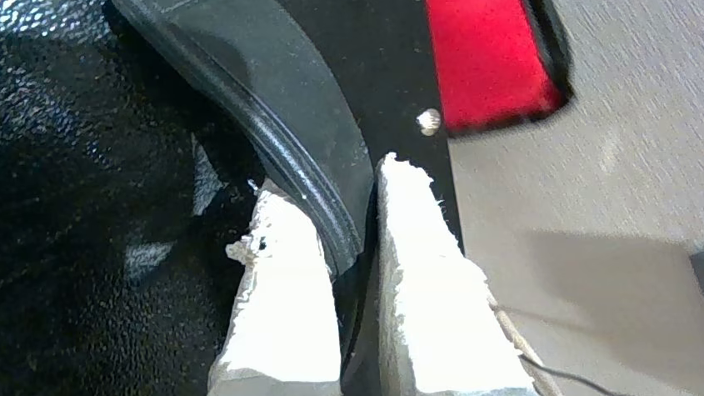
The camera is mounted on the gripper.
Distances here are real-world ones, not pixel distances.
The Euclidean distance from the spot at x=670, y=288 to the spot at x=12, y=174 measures 0.365 m.
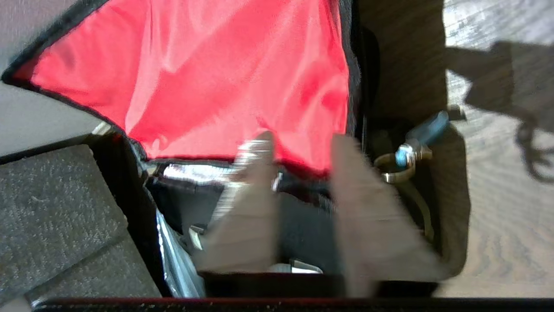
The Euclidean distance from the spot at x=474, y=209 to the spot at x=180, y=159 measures 0.314 m.
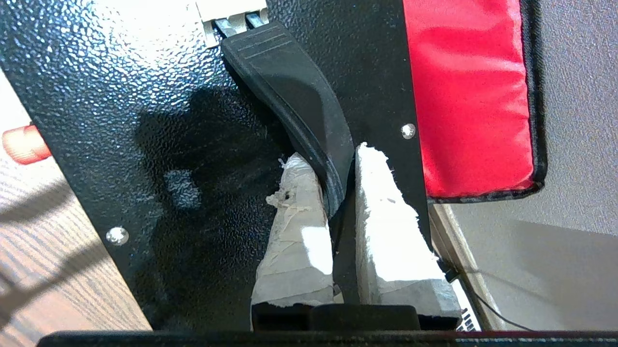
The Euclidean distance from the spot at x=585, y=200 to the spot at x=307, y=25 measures 0.280 m.
